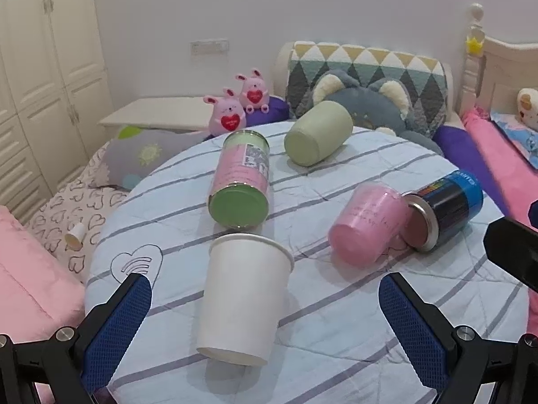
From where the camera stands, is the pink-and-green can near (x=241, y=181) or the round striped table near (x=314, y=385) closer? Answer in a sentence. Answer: Weighing the pink-and-green can near (x=241, y=181) against the round striped table for camera distance, the nearer is the round striped table.
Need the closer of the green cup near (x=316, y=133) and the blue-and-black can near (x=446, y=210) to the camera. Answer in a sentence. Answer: Out of the green cup near (x=316, y=133) and the blue-and-black can near (x=446, y=210), closest to the camera is the blue-and-black can.
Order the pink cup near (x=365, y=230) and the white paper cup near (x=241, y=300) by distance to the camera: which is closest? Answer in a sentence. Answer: Looking at the pink cup near (x=365, y=230) and the white paper cup near (x=241, y=300), what sits nearer the lens is the white paper cup.
